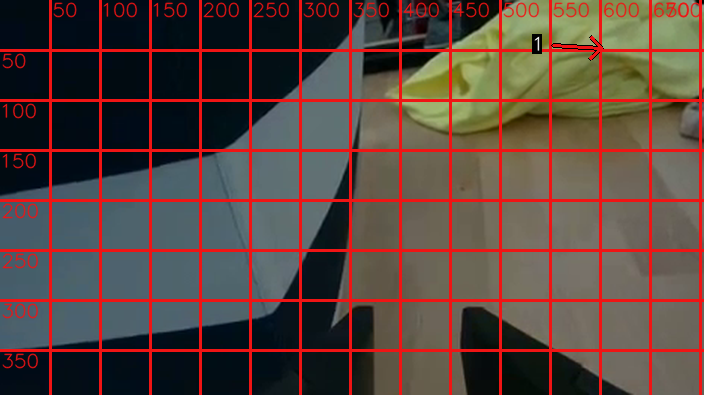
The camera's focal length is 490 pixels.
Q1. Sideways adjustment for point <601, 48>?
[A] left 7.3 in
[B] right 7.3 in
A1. B

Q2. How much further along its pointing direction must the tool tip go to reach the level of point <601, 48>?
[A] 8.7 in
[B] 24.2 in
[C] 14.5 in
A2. C

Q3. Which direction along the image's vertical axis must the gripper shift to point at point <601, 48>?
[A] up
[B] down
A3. A

